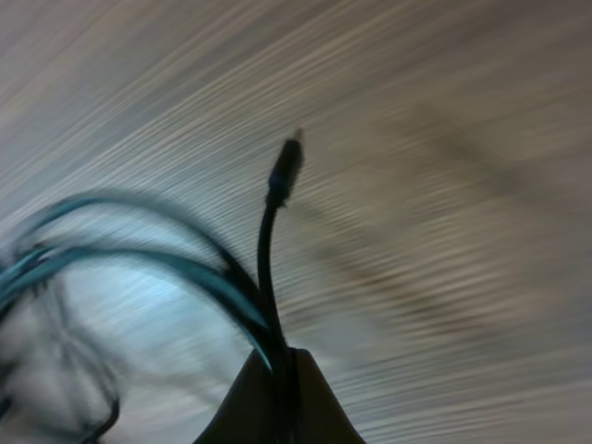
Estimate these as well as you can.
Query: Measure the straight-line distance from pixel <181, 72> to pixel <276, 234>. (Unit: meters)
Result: 0.097 meters
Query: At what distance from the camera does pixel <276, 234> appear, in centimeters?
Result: 18.5 centimeters
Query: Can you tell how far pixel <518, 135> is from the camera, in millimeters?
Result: 150 millimeters
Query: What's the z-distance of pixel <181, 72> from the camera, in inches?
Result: 7.9 inches
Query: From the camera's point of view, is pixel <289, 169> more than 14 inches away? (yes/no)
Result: No
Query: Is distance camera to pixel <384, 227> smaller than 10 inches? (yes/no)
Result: Yes
